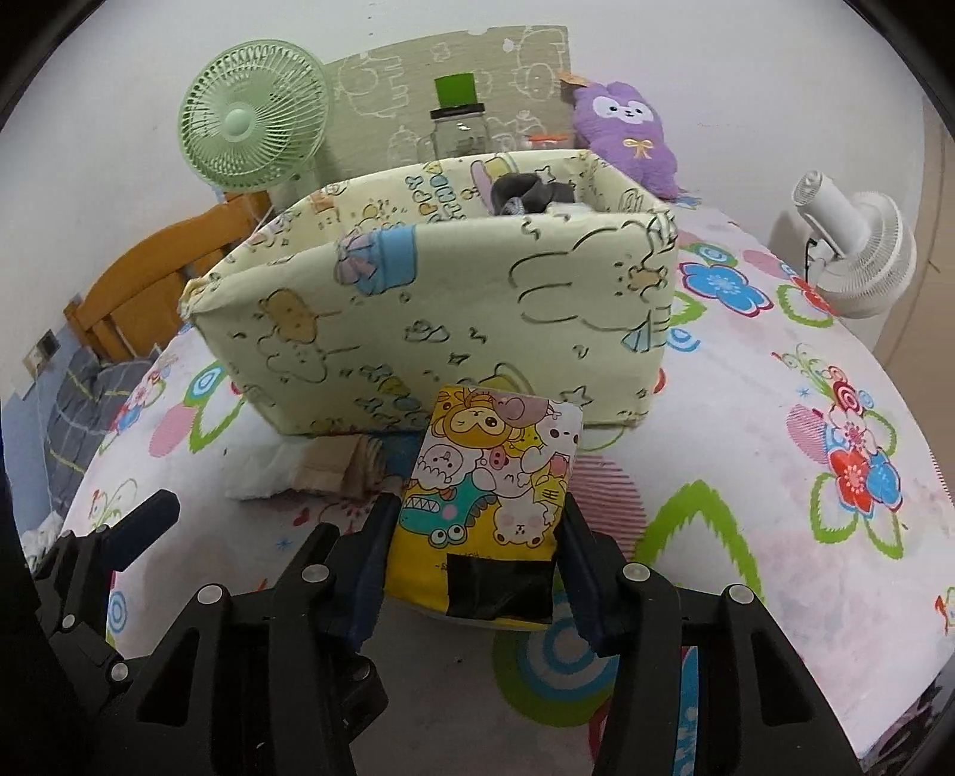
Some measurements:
Prompt: Would the yellow cartoon pack at [487, 496] make it through a 2 centimeters-wide passage?
Response: no

Prompt: If you stretched a string from the flowered sheet at [746, 478] straight to the fabric bin at [442, 311], how long would it be? In centimeters, please.
Response: It comes to 14.5 centimeters.

Prompt: For this image, determine the depth of the flowered sheet at [746, 478]. In centimeters, please.
Response: 12.8 centimeters or so.

Prompt: the depth at the yellow cartoon pack at [487, 496]? In centimeters, please.
Response: 10.3 centimeters.

